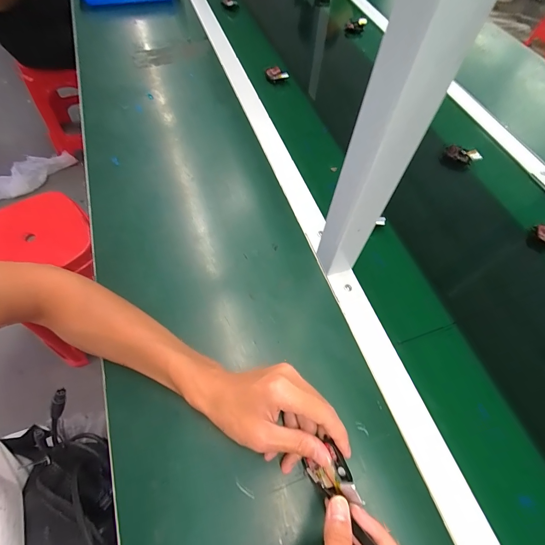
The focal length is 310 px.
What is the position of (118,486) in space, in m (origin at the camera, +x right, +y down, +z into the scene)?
(-0.156, 0.218, 0.312)

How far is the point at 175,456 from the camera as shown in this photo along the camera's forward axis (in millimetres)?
322

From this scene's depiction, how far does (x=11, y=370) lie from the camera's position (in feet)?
3.534

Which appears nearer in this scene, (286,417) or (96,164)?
(286,417)

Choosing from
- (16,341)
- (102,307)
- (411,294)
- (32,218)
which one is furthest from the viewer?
(16,341)

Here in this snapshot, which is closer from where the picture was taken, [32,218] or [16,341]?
[32,218]

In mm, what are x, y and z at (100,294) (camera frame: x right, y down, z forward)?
(-194, 25, 346)

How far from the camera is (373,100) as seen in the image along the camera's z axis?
239mm

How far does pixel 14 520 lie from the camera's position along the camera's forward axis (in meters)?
0.291

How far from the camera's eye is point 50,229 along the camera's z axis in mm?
780

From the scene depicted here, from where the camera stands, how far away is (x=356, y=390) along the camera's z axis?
36.1cm

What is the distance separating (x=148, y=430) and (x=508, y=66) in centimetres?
106.2

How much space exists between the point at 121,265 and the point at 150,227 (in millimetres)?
69

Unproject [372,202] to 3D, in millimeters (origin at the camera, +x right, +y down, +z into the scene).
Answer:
(98, -69, 304)

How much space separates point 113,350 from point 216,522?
7.83 inches

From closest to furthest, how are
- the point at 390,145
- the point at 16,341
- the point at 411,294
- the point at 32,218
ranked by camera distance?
1. the point at 390,145
2. the point at 411,294
3. the point at 32,218
4. the point at 16,341

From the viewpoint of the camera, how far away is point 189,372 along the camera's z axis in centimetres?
31.2

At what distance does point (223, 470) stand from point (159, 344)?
0.146 m

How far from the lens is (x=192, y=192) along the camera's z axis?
498 mm

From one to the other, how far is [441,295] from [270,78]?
0.678 m

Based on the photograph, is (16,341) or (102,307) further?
(16,341)

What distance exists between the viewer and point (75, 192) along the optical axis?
1332mm

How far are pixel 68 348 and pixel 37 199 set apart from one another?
0.475 m
